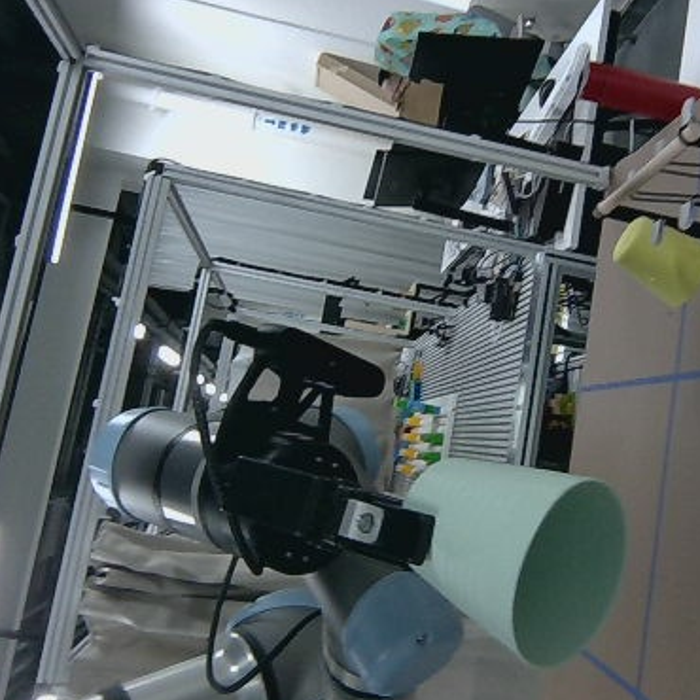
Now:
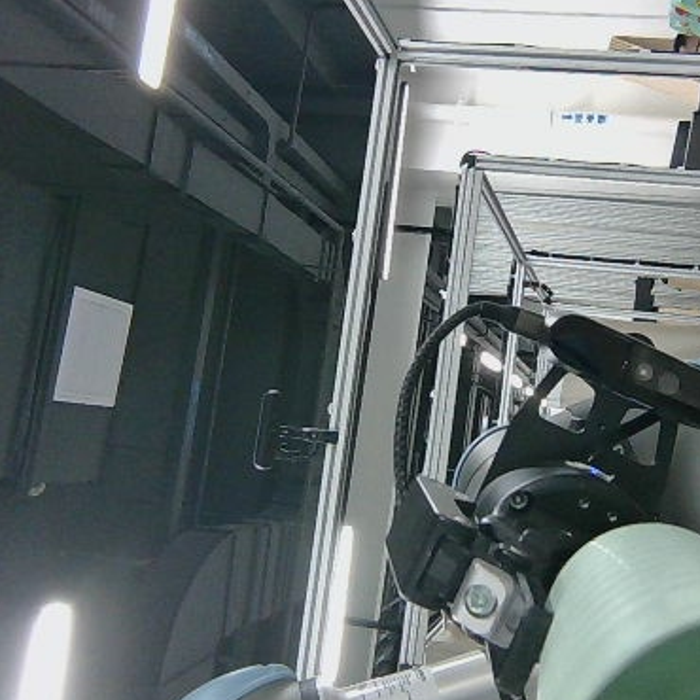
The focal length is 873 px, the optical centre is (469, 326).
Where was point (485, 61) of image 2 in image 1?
[178, 84]
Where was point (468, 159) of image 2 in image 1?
[155, 167]
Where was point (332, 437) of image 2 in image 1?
out of view
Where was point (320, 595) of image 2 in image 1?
out of view
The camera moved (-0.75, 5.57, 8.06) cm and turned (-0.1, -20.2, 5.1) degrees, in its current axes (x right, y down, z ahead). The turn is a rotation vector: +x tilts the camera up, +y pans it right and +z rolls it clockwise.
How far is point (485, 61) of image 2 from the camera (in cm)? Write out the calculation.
Match in image 1: (178, 84)
Lens distortion: small
Corrected for the turn = (178, 84) rotated by (0.1, 20.2, -5.1) degrees = (476, 108)
Disparity in y = 108 − 61 = 47 px
Pixels from centre = 108 − 326 = -218 px
Depth = (focal length × move down − pixels from centre × move ahead) / disparity = (873 × 5.57 − (-218) × 8.06) / 47 = (4862.61 − (-1757.08)) / 47 = 6619.69 / 47 = 140.8 cm
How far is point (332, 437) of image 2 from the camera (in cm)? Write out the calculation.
Match in image 1: out of view, so can't triangulate
Depth ≈ 135.8 cm
